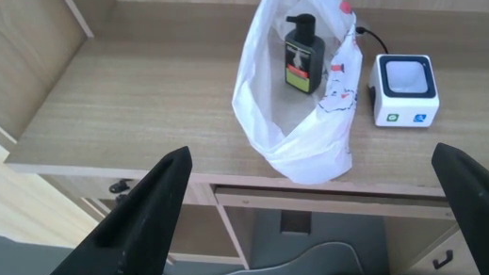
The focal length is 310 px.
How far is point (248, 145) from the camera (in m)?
0.514
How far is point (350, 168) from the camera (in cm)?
48.7
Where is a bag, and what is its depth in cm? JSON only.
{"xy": [296, 106], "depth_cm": 55.8}
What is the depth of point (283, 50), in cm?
61.6
